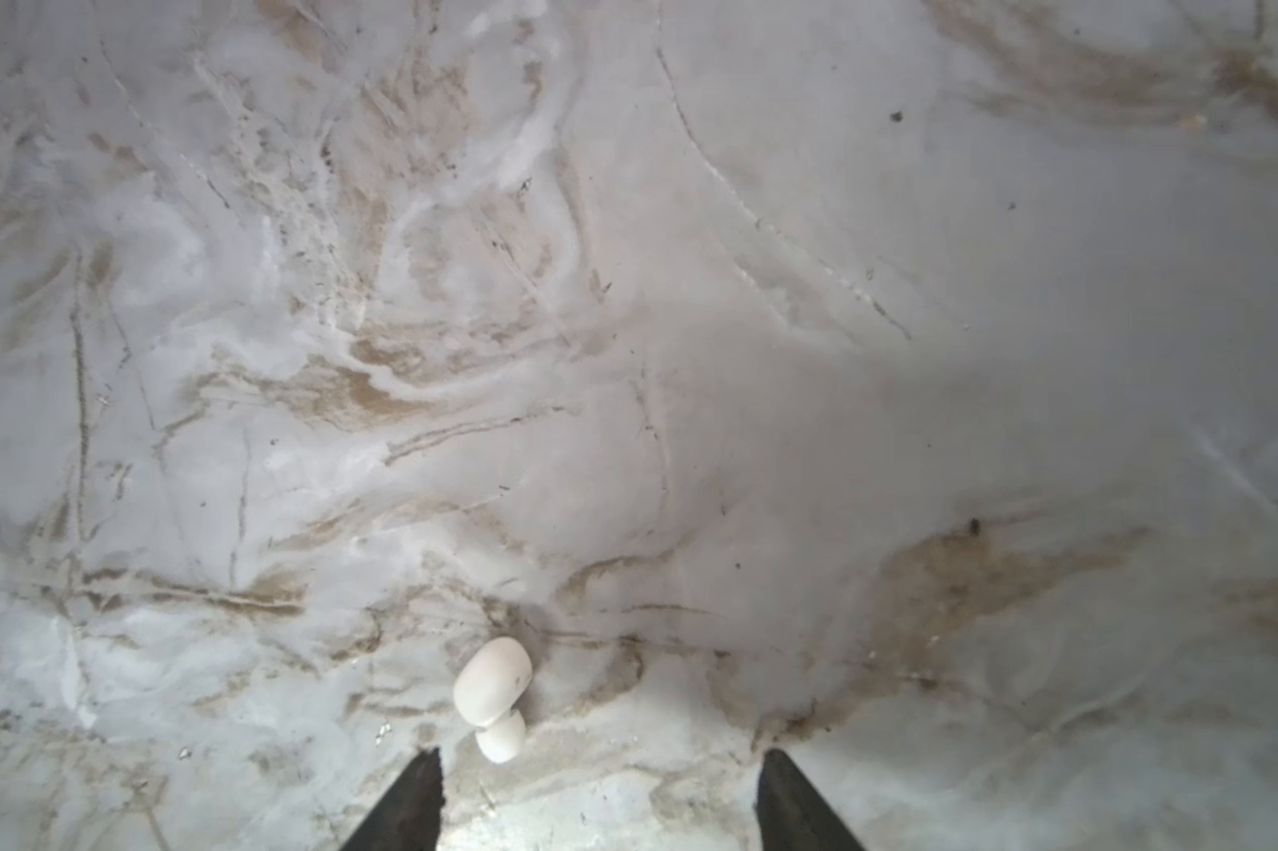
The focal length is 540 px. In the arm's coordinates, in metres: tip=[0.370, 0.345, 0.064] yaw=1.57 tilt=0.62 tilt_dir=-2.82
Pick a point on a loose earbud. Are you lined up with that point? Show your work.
Loose earbud: pixel (493, 691)
Going straight down, the gripper lands at: (633, 708)
Offset right in the picture ≈ -0.035 m
Offset up in the picture ≈ 0.004 m
Picture right, in the arm's axes = (cos(yaw), sin(yaw)) = (cos(1.57), sin(1.57)) = (0.001, 1.000)
Picture up, in the arm's axes = (-sin(yaw), cos(yaw)) = (-1.000, 0.001)
Move = offset right · picture right + offset up · picture up = -0.035 · (0.001, 1.000) + 0.004 · (-1.000, 0.001) = (-0.004, -0.035) m
Target = tip + move = (0.370, 0.345) + (-0.004, -0.035) = (0.366, 0.310) m
Distance to move = √((-0.004)² + (-0.035)²) = 0.035 m
Lined up (within 0.02 m)? 0.035 ≥ 0.02, so no
